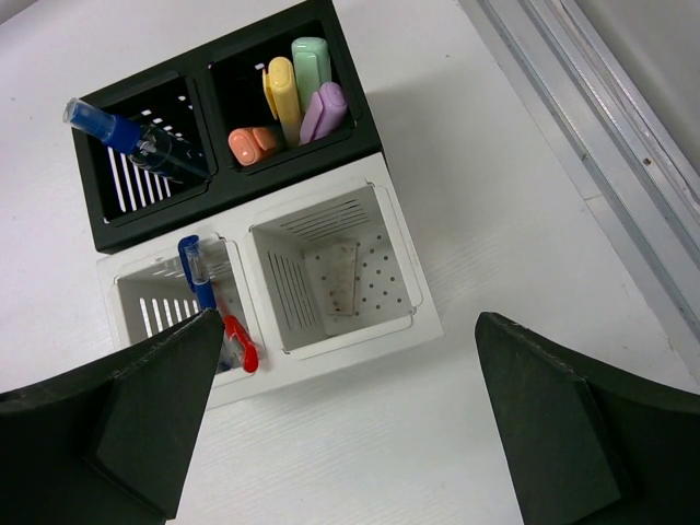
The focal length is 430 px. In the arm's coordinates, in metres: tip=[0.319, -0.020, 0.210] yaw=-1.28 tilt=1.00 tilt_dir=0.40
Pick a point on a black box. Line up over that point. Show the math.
Black box: pixel (190, 93)
Spot straight below the gripper: (374, 320)
Error right in the image: about -0.112 m
Error up in the image: about 0.139 m
Image right, in the arm's axes = (cos(yaw), sin(yaw)) = (cos(-1.28), sin(-1.28)) = (0.287, -0.958)
Image up, in the arm's axes = (-sin(yaw), cos(yaw)) = (0.958, 0.287)
Move = error right * image right + error up * image up = -0.112 * (0.287, -0.958) + 0.139 * (0.958, 0.287) = (0.101, 0.147) m
Target = tip + move = (0.319, -0.020) + (0.101, 0.147) = (0.420, 0.127) m
Distance to move = sqrt(0.101^2 + 0.147^2) = 0.178 m
Lined up already (within 0.02 m)? 0.178 >= 0.02, so no
